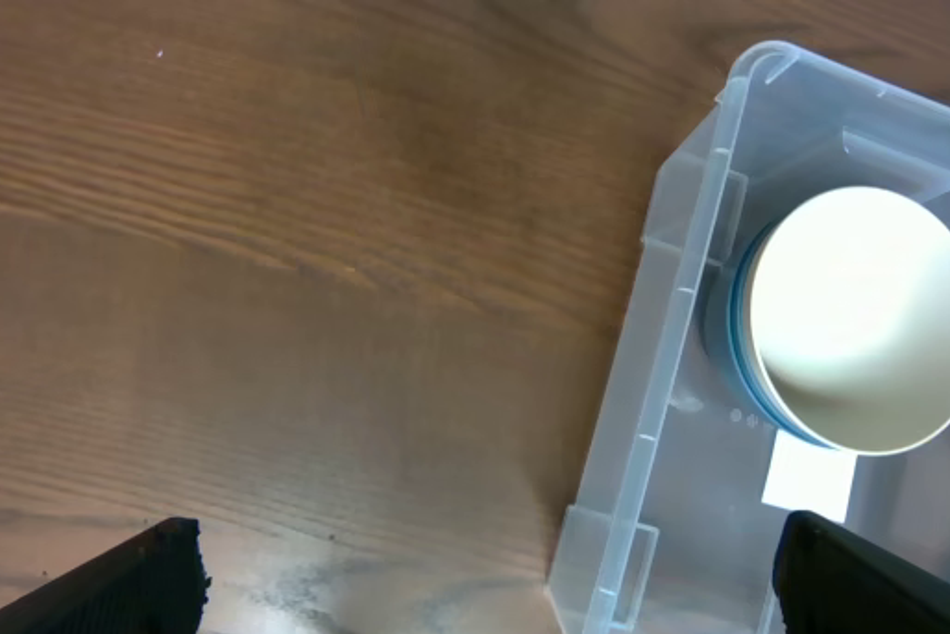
What's the distance from the claw tips to the container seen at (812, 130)? 0.40 m
